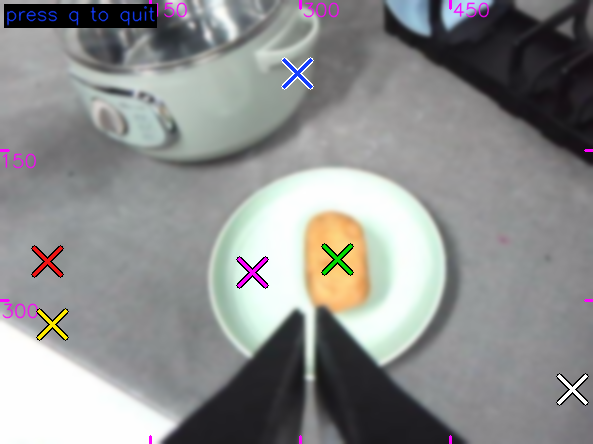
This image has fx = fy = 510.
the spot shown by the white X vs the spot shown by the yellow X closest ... spot shown by the white X
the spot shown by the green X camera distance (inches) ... 15.7
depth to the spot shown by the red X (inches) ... 20.0
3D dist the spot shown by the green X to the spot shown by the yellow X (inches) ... 10.5
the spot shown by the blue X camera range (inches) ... 19.7
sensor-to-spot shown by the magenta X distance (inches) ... 18.0
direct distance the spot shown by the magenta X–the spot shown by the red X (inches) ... 8.2
